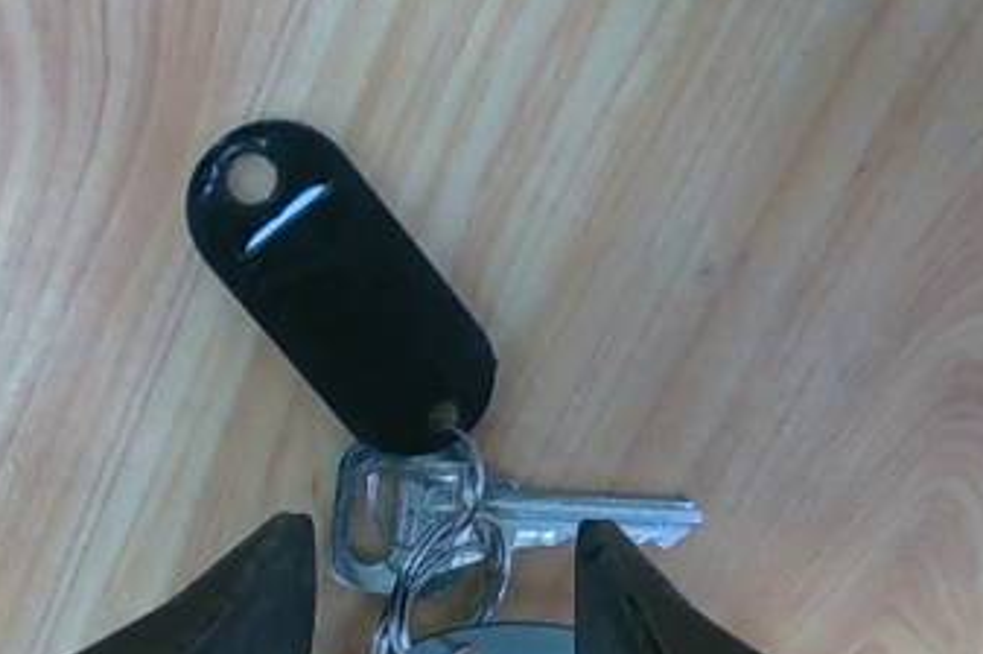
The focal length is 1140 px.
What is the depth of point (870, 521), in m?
0.17
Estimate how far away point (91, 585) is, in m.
0.15
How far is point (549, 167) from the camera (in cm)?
14.8
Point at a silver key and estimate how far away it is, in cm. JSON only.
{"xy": [392, 494], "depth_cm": 15.7}
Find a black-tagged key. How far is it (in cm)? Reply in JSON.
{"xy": [287, 223], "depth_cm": 14.2}
